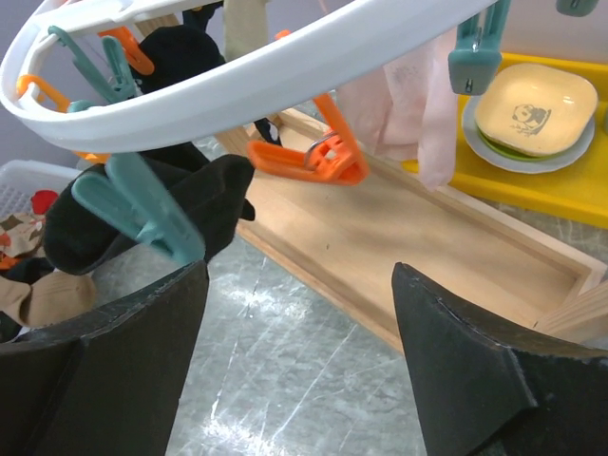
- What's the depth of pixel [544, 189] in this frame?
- About 546 millimetres
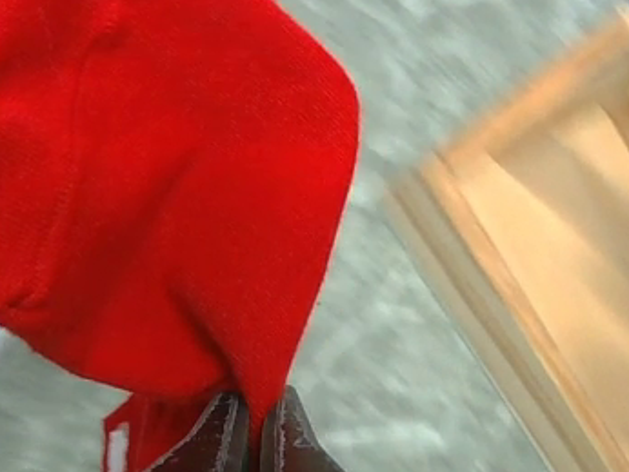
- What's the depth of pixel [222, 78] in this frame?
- About 122 millimetres
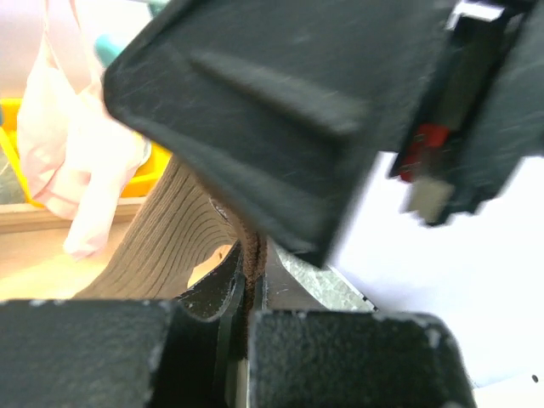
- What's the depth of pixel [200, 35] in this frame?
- About 71 millimetres
